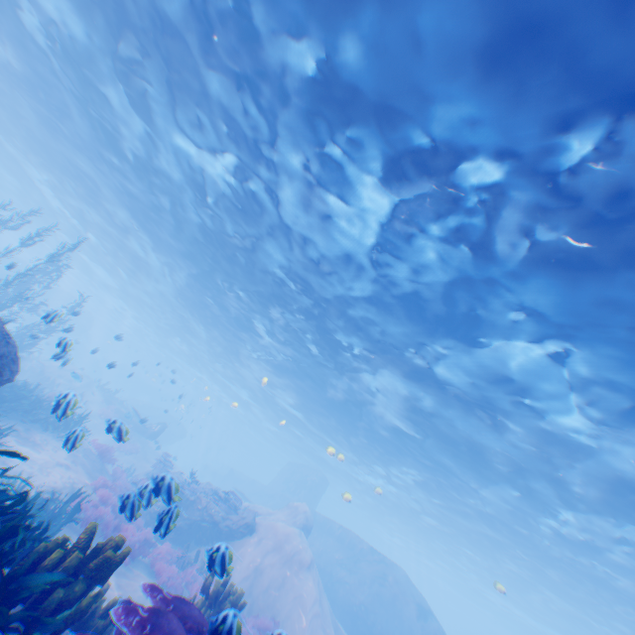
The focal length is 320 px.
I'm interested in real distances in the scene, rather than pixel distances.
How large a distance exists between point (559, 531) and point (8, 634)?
26387 millimetres

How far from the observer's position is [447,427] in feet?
60.2

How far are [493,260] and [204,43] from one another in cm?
1139

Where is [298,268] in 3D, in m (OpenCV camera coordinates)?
(-0.96, -2.43, 15.73)

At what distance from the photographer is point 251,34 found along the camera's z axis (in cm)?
910

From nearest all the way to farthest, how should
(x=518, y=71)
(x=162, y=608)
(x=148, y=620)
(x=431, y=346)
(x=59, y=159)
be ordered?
(x=148, y=620)
(x=162, y=608)
(x=518, y=71)
(x=431, y=346)
(x=59, y=159)

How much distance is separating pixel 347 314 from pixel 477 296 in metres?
6.50

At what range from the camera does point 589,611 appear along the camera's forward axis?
86.7ft

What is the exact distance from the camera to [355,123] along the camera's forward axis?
30.2 feet

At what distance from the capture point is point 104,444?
1692cm

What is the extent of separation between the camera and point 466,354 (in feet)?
43.7

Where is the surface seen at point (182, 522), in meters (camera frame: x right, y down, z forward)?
(-6.88, 10.41, 16.12)

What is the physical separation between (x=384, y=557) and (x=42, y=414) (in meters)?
25.3

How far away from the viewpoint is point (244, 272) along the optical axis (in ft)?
62.4

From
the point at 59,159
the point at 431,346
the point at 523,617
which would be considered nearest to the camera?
the point at 431,346

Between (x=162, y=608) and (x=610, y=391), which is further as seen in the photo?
(x=610, y=391)

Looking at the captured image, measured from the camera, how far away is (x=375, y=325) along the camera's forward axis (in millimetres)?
15477

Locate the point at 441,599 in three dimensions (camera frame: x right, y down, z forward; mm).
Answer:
(30955, 70736, 79562)

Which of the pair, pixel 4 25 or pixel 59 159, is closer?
pixel 4 25

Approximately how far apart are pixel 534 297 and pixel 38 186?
131 feet

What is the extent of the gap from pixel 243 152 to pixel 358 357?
11946mm

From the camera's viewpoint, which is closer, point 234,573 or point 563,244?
point 563,244

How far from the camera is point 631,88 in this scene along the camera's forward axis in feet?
19.5
